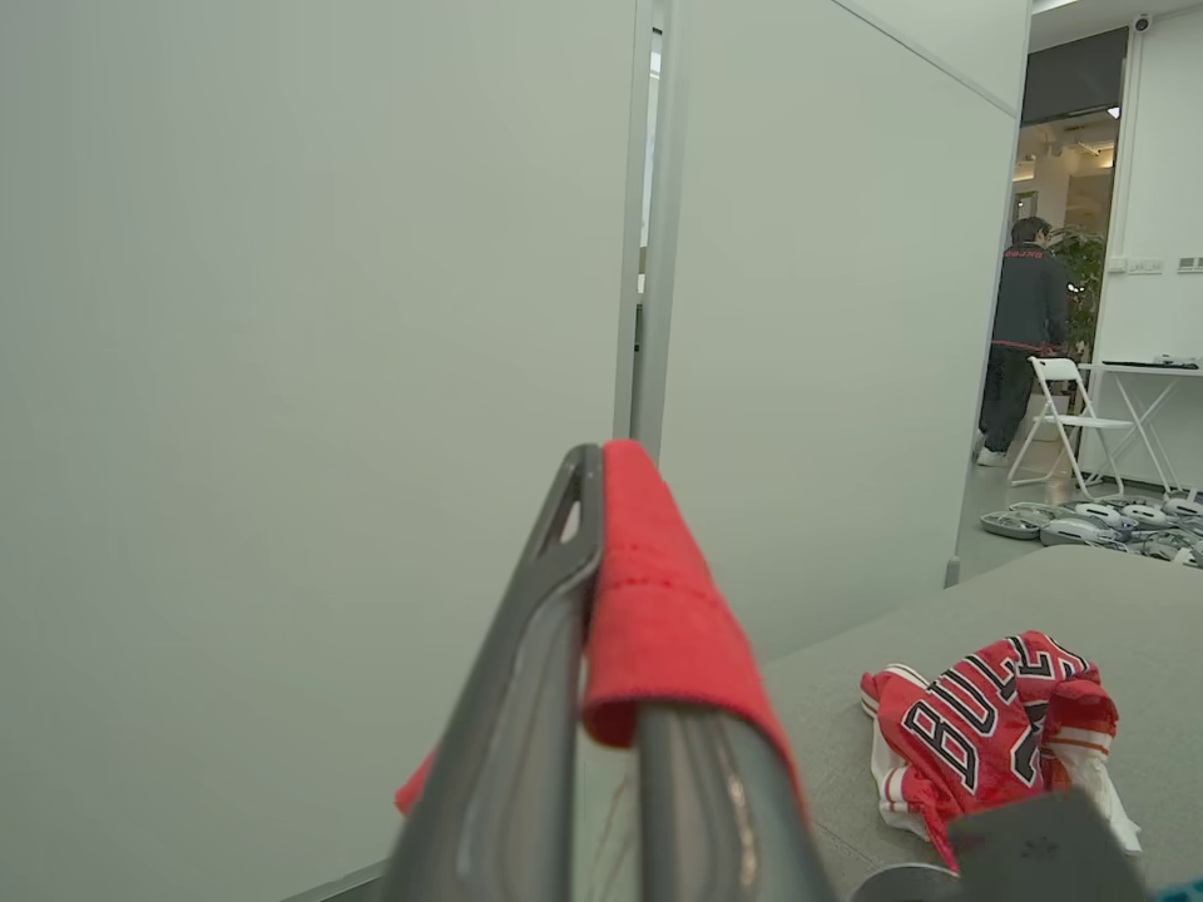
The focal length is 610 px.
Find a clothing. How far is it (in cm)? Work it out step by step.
Location: (993, 734)
Edges: (874, 778), (1112, 736)
Size in the image = sqrt((1112 - 874)**2 + (778 - 736)**2) = 242 px
Physical size ~ 17.4 cm
Distance = focal length * physical size / size in the image = 610 * 17.4 / 242 = 43.9 cm
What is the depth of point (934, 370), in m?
1.222
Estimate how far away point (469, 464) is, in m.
0.726
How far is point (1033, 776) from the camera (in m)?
0.423
